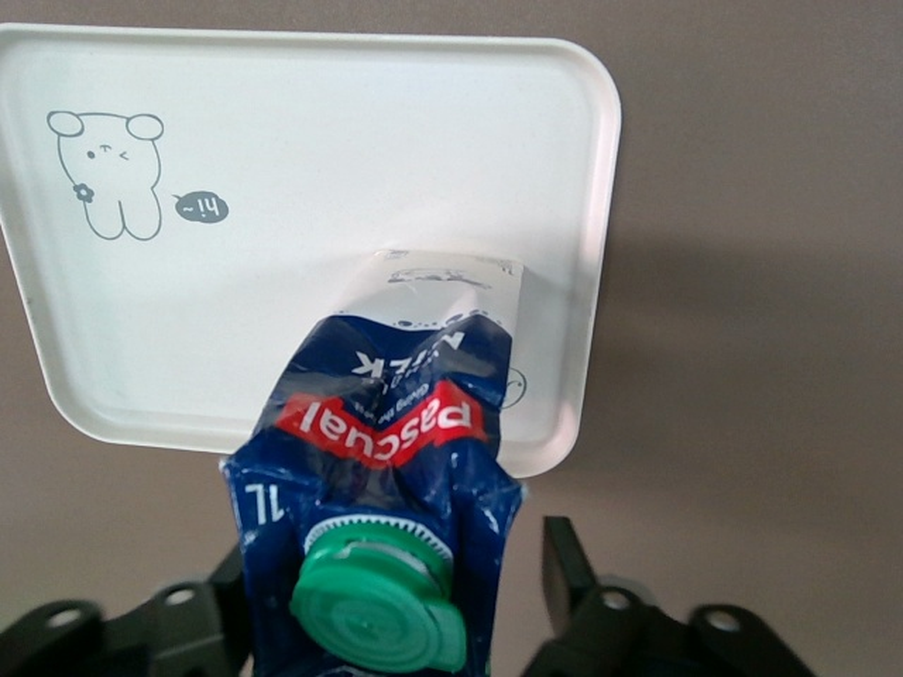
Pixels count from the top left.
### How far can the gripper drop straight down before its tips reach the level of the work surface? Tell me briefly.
The tips are 14 centimetres up.

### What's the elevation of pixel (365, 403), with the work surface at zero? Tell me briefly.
Its height is 15 centimetres.

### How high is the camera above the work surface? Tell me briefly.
It's 27 centimetres up.

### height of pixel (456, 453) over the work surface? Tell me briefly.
It's 18 centimetres up.

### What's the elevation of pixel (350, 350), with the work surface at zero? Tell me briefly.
It's 13 centimetres up.

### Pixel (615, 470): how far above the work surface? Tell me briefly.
It's 0 centimetres up.

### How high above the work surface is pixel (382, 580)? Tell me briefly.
Its height is 20 centimetres.

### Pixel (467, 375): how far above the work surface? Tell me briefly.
It's 15 centimetres up.

